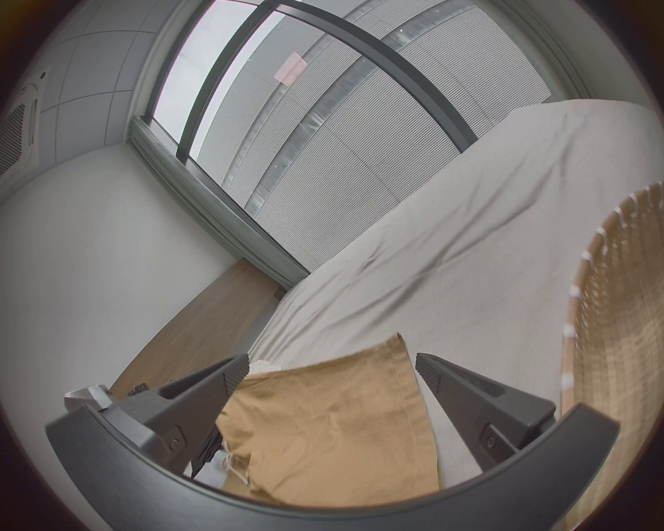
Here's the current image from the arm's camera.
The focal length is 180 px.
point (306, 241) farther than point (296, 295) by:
0.200 m
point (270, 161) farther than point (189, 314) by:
0.187 m
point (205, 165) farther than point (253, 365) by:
0.632 m
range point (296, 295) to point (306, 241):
0.411 m
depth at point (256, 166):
1.113 m
